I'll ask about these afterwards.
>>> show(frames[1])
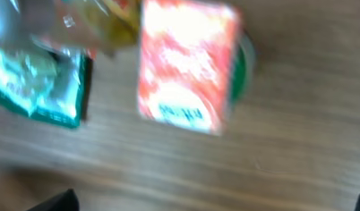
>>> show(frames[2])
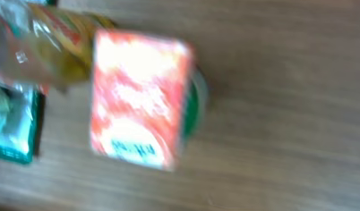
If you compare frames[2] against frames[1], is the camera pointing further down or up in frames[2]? up
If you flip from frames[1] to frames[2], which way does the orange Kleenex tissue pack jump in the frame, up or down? down
